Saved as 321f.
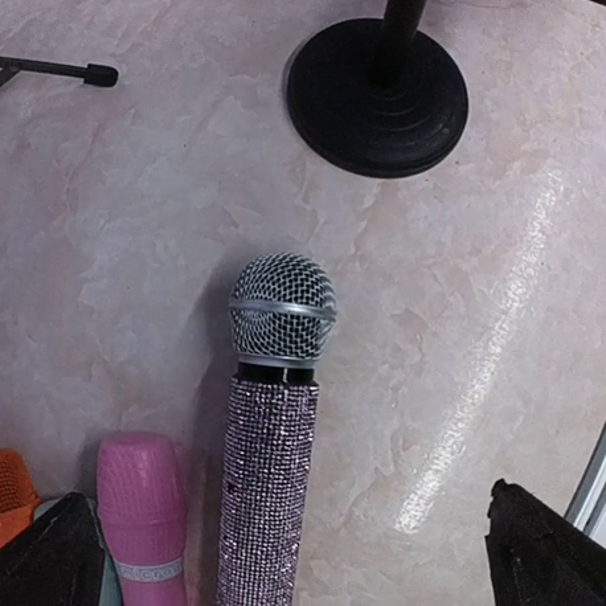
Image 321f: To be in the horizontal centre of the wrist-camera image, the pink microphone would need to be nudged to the right.
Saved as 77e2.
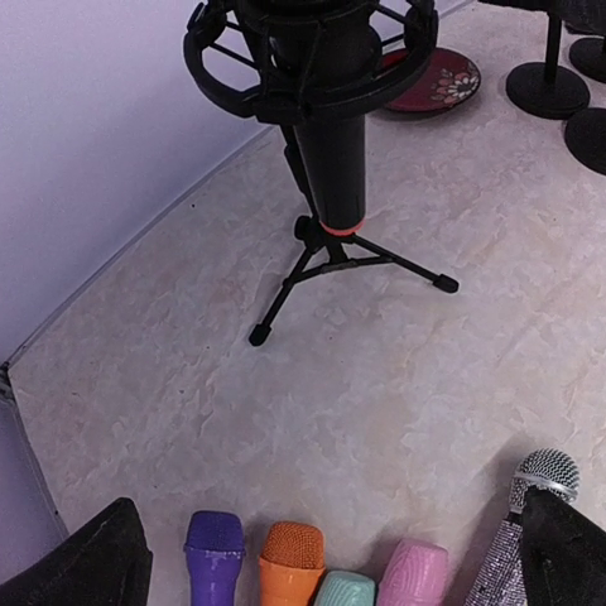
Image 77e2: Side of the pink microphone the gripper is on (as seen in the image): left
